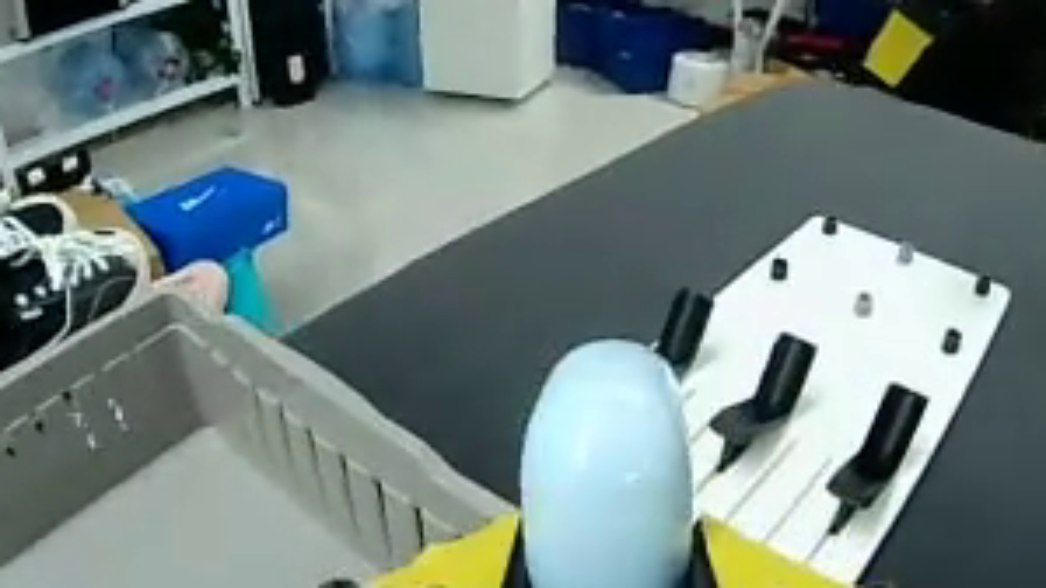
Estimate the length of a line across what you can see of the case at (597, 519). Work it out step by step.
Real span ≈ 2.3 cm
Endpoints: (524, 523), (695, 515)
Span in the image = √((695 - 524)² + (523 - 515)²) = 171 px
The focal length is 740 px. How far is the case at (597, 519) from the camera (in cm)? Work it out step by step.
Depth = focal length × real span / span in the image = 740 × 2.3 / 171 = 10.0 cm
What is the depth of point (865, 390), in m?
0.38
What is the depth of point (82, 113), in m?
2.42
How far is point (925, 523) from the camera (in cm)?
30.4
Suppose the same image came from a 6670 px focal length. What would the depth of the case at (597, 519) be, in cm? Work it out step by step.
Depth = focal length × real span / span in the image = 6670 × 2.3 / 171 = 89.7 cm
